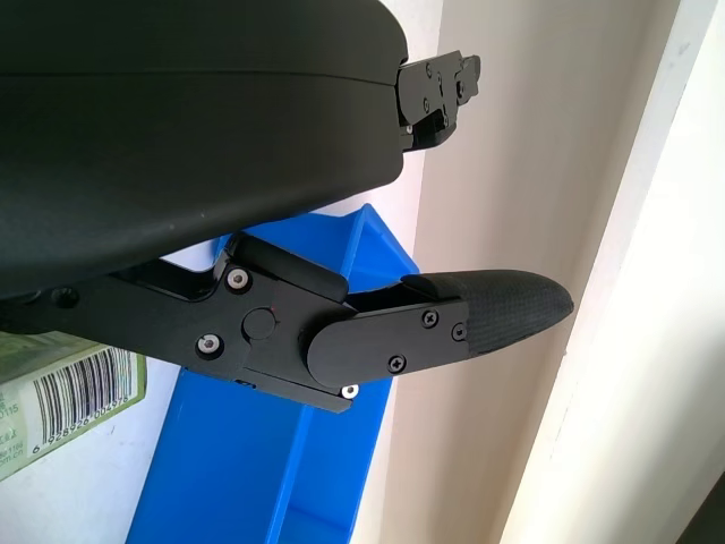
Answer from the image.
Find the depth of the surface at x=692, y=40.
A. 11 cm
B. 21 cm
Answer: B
